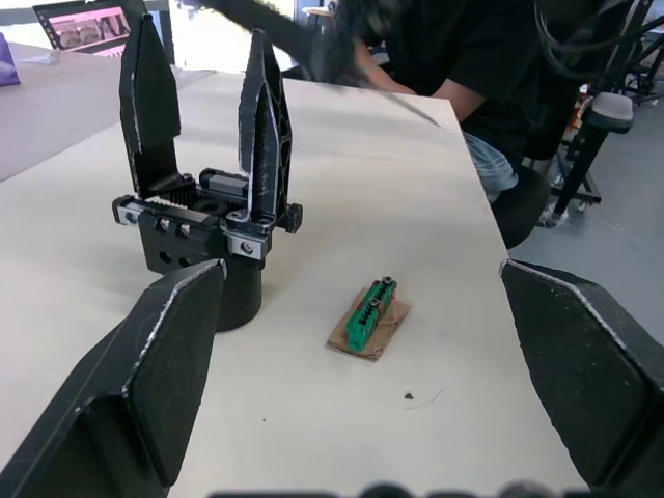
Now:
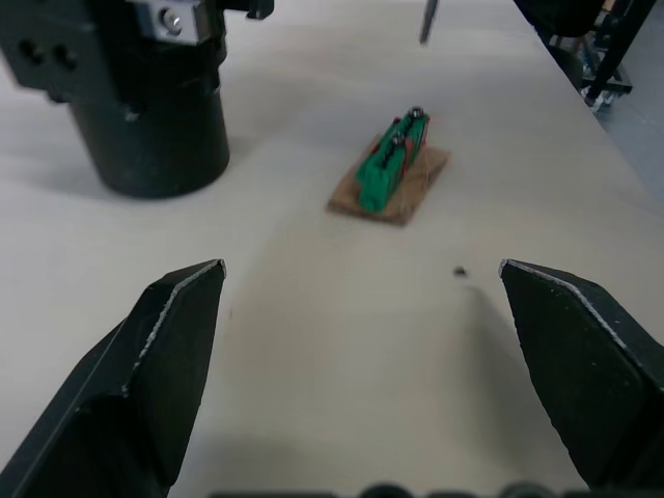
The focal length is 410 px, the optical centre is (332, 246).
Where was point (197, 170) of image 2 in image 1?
[242, 315]
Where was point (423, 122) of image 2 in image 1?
[392, 288]
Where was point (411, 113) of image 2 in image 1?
[384, 281]
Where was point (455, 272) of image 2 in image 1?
[406, 396]
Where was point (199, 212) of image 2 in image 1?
[243, 344]
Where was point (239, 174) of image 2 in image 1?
[268, 316]
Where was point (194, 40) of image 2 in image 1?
[259, 257]
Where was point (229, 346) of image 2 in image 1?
[265, 440]
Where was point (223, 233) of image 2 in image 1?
[259, 362]
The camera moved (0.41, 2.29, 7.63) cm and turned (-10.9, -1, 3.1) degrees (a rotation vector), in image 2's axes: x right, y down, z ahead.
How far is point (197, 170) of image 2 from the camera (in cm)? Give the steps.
In image 1: (242, 315)
Lens distortion: small
With the camera's turn undone = (242, 315) rotated by (10.9, 1, -3.1) degrees = (252, 241)
Shift in y = 241 - 170 = 71 px
Pixels from centre = 241 - 246 = -5 px
Depth = (focal length * move down - pixels from centre * move ahead) / shift = (410 * 2.29 - (-5) * 7.63) / 71 = (938.9 - (-38.15)) / 71 = 977.05 / 71 = 13.8 cm
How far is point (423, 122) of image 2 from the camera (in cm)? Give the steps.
In image 1: (392, 288)
Lens distortion: small
With the camera's turn undone = (392, 288) rotated by (10.9, 1, -3.1) degrees = (399, 206)
Shift in y = 206 - 122 = 84 px
Pixels from centre = 206 - 246 = -40 px
Depth = (focal length * move down - pixels from centre * move ahead) / shift = (410 * 2.29 - (-40) * 7.63) / 84 = (938.9 - (-305.2)) / 84 = 1244.1 / 84 = 14.8 cm
